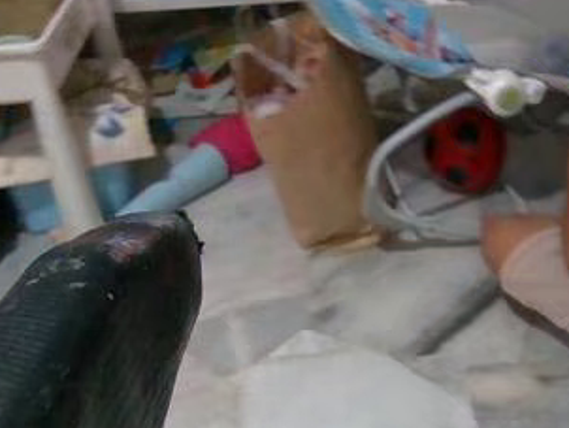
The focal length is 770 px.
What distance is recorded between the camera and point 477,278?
1240 millimetres

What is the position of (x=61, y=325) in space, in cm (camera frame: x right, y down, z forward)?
(-1.9, 1.0, 7.1)

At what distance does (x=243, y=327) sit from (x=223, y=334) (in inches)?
1.30

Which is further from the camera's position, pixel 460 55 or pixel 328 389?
pixel 460 55

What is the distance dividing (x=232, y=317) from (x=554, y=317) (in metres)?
0.492

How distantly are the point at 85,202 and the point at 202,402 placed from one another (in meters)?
0.436

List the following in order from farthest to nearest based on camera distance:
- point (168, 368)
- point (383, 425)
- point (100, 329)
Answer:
point (383, 425)
point (168, 368)
point (100, 329)

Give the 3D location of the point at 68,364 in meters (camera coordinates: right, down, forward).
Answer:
(-0.018, 0.013, 0.068)

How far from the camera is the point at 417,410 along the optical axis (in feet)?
3.431

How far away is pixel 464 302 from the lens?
1.200m

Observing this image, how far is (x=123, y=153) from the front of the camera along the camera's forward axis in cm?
137.5

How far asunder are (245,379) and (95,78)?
664 mm

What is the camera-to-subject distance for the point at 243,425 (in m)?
1.061

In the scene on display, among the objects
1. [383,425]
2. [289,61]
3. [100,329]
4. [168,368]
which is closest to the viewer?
[100,329]

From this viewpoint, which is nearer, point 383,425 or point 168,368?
point 168,368

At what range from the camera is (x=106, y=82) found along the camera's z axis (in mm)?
1474

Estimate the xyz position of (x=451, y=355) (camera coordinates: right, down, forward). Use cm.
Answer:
(24.5, 20.8, 111.7)

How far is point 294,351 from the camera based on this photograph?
115.6cm

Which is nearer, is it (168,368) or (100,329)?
(100,329)

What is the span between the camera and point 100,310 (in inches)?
2.94

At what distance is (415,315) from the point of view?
3.903 feet

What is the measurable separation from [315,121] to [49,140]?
0.422 meters
